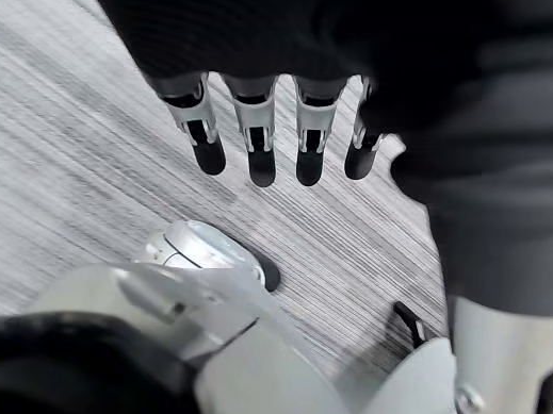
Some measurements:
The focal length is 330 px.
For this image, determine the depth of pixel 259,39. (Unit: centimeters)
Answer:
7.1 centimeters.
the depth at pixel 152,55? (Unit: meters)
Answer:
0.081 meters.
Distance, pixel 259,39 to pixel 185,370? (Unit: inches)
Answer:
4.5 inches.
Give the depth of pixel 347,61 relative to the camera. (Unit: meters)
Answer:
0.065 meters.
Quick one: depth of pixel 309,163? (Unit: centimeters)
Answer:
18.6 centimeters.
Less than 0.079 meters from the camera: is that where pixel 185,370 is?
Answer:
Nope.
